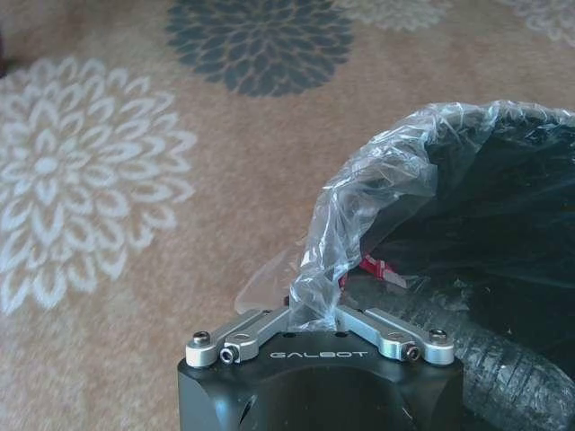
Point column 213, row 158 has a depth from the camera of 22.7 in.
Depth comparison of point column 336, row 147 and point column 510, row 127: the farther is point column 336, row 147.
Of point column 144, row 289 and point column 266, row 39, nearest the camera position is point column 144, row 289.
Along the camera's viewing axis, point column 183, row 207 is 21.1 in out.
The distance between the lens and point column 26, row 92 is 23.1 in.
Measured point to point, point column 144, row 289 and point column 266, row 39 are 20.8 in apart.
